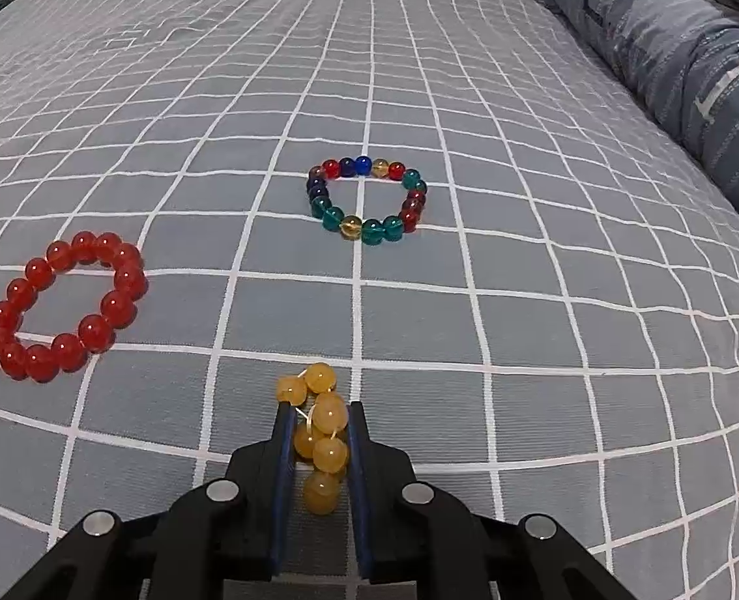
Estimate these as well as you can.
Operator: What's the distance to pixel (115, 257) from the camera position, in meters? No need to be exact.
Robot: 0.15 meters, roughly.
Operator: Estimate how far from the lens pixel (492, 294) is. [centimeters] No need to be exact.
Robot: 17 centimeters or so.
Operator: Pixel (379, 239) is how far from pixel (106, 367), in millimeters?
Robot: Around 124 millimeters, point to point.
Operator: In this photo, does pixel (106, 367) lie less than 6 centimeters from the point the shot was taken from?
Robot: no
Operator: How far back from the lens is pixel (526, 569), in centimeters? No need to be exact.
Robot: I'd say 5 centimeters.
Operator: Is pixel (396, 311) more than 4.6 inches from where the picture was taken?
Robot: yes
